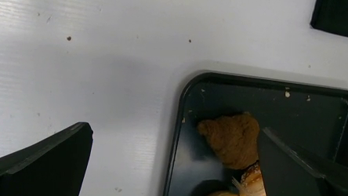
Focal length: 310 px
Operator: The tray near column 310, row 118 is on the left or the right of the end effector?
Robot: Right
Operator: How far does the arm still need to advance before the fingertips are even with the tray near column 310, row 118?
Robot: 200 mm
